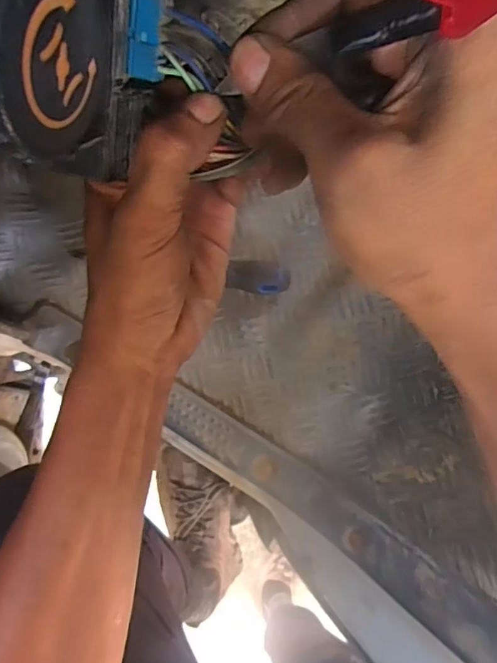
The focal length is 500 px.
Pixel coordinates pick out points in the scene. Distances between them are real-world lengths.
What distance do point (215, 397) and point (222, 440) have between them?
0.140 feet

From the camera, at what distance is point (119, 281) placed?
216 millimetres

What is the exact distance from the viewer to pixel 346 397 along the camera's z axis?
0.465 metres

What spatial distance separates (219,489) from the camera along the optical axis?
0.688 metres

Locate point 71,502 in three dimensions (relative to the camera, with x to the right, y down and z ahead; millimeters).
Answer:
(-85, 83, 237)

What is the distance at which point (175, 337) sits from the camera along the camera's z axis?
249 millimetres

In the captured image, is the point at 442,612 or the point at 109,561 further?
the point at 442,612

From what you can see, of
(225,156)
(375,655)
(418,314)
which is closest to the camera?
(418,314)

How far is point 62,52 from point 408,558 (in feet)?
1.297

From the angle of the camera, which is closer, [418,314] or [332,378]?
[418,314]

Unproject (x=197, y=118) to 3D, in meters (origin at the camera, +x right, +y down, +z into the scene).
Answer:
(-0.020, -0.083, 0.194)

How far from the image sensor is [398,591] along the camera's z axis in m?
0.361

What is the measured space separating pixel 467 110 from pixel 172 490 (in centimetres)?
63.3

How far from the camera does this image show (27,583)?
8.93 inches

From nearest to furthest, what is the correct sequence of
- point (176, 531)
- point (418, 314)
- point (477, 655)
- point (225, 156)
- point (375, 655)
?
point (418, 314), point (225, 156), point (477, 655), point (375, 655), point (176, 531)

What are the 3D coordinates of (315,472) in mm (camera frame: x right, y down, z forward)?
(62, 131, 456)

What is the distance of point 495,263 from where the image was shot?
0.597 feet

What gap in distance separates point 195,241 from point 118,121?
0.236ft

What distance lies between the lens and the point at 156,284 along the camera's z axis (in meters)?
0.215

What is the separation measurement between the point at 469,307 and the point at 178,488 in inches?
22.73

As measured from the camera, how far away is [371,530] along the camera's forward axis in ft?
1.320

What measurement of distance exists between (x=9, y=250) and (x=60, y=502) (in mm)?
309

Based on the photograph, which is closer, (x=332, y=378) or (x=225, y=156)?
(x=225, y=156)
